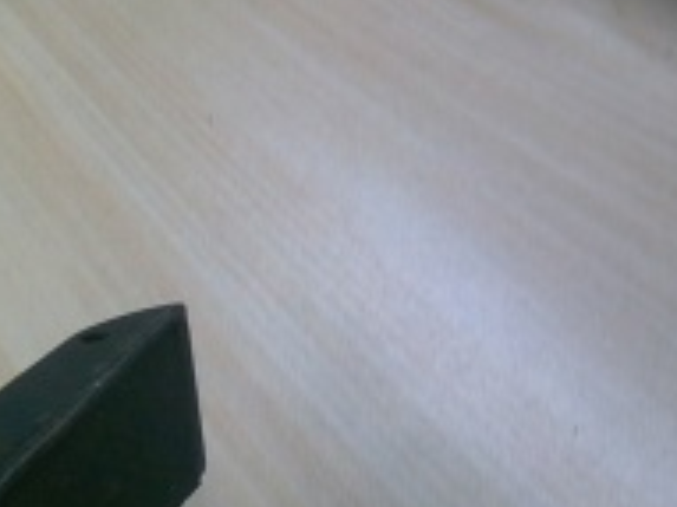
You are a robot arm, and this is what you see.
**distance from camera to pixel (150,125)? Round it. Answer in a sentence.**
It's 21 cm away.

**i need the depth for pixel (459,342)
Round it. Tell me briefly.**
15 cm from the camera.

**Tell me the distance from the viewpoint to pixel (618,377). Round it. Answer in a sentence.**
I'd estimate 14 cm.

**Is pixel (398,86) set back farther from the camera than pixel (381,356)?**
yes

